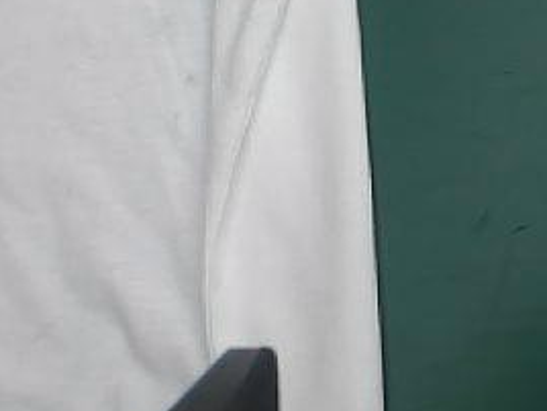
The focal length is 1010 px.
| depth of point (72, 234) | 15.1 inches |
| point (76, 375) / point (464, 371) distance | 5.4 inches |
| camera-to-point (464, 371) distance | 13.2 inches |
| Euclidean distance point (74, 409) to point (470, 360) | 5.5 inches |
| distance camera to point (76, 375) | 14.8 inches |
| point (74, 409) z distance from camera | 14.7 inches |
